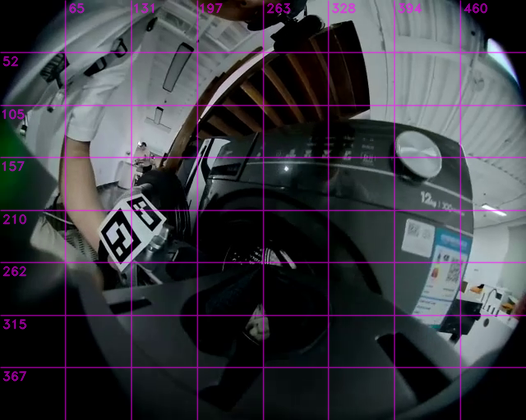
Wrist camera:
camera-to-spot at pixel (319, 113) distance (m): 1.34
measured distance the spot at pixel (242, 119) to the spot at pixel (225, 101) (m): 0.30
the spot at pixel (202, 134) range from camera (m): 1.41
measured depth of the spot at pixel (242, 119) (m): 1.31
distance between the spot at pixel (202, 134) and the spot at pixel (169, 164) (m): 0.58
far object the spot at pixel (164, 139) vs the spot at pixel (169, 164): spot at pixel (164, 139)
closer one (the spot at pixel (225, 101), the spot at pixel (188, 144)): spot at pixel (225, 101)
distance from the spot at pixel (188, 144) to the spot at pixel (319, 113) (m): 1.77
